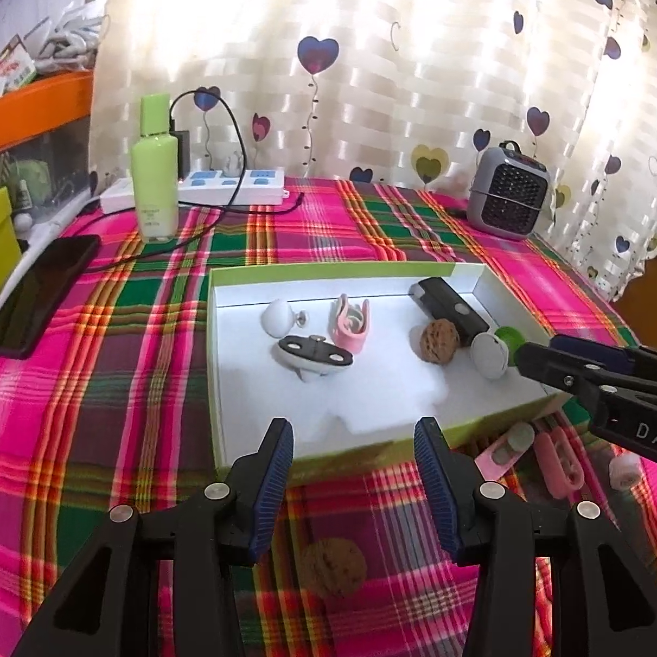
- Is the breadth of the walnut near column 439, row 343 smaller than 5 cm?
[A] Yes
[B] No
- [A]
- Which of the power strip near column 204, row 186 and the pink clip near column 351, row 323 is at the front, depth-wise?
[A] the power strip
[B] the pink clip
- [B]
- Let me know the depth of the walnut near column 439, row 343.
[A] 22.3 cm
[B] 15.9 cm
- [A]
